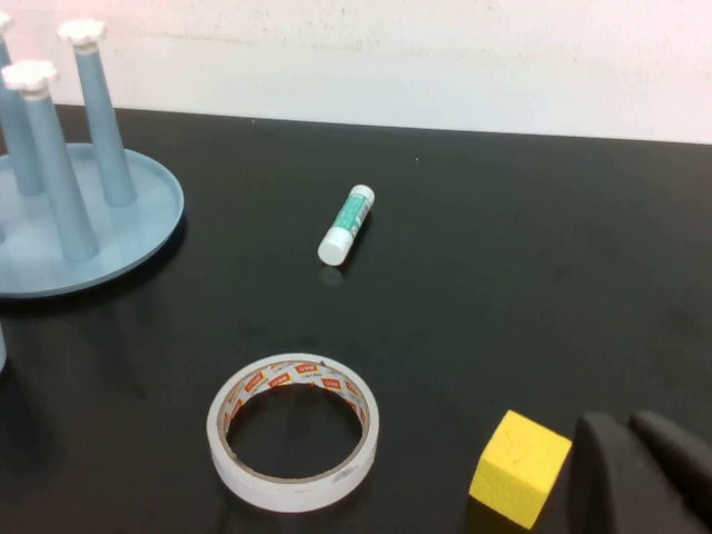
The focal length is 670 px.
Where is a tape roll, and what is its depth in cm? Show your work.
Position in the image: (273, 494)
Edges: (207, 432), (377, 432)
Size in the image = 377 - 207 = 170 px
Real size: about 9.2 cm
Depth = focal length * real size / size in the image = 670 * 9.2 / 170 = 36.3 cm
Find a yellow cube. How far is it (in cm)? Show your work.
Position in the image: (523, 458)
Edges: (497, 511), (540, 425)
Size in the image = sqrt((540 - 497)^2 + (511 - 425)^2) = 96 px
Real size: about 5.0 cm
Depth = focal length * real size / size in the image = 670 * 5.0 / 96 = 34.9 cm
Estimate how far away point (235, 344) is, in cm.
44.5
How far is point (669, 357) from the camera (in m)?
0.458
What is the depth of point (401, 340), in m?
0.455
